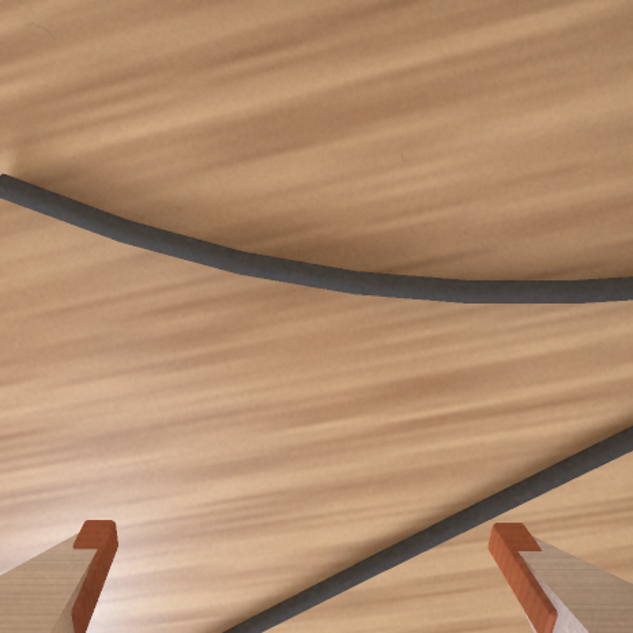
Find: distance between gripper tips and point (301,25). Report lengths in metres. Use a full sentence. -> Measured at the fingertips, my distance to point (301,25) is 0.110 metres.
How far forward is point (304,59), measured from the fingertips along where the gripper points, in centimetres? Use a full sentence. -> Measured along the approach axis, the fingertips are short of point (304,59) by 3.9 centimetres.
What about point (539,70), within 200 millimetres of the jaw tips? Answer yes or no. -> yes
